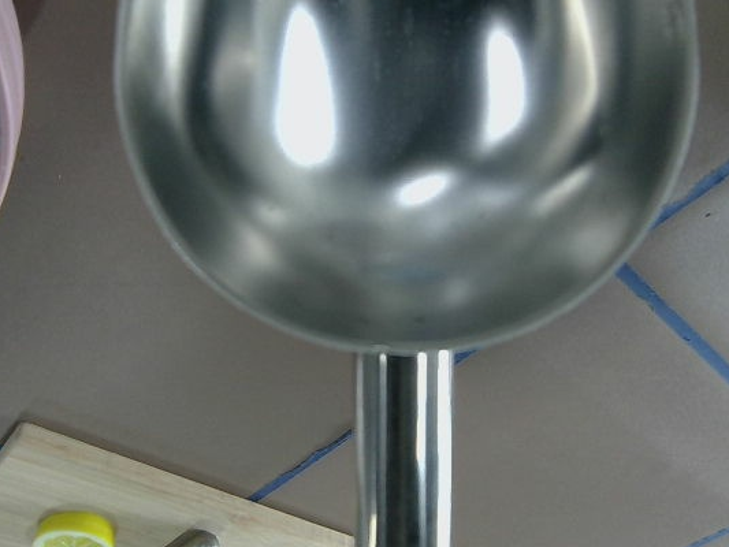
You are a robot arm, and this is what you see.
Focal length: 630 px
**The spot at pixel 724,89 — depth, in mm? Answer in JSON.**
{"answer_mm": 330}

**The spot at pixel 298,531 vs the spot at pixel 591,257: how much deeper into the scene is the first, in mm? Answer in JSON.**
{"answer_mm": 409}

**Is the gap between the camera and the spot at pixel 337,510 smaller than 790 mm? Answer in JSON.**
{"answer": true}

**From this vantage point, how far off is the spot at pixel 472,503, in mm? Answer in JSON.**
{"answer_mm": 562}

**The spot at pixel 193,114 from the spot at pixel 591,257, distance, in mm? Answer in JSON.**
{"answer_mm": 87}

